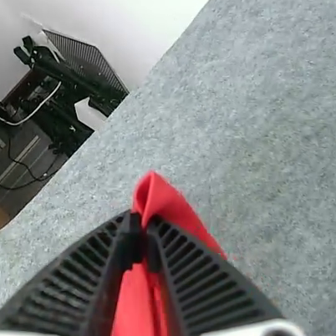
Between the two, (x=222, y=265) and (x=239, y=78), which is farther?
(x=239, y=78)

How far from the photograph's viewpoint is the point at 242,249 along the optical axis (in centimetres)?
28.6

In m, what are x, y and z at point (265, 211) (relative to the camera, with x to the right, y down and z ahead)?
(0.073, 0.032, 0.289)

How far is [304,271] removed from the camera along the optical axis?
26.3 centimetres

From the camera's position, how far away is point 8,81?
146.0 centimetres

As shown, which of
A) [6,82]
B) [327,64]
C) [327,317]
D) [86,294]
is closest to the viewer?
[86,294]

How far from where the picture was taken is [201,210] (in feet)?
1.022

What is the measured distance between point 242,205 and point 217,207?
0.069ft

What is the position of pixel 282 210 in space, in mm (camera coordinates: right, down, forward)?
(85, 31, 283)

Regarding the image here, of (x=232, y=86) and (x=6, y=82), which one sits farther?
(x=6, y=82)

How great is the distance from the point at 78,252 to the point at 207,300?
0.038m

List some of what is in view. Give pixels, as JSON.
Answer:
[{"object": "white wall", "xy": [109, 6]}]

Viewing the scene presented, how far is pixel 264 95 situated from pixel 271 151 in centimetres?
5.4

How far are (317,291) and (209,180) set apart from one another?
115 millimetres

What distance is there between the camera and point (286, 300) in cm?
26.1

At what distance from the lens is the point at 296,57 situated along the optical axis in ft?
1.062

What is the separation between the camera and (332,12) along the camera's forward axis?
12.78 inches

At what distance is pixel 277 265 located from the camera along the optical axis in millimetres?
271
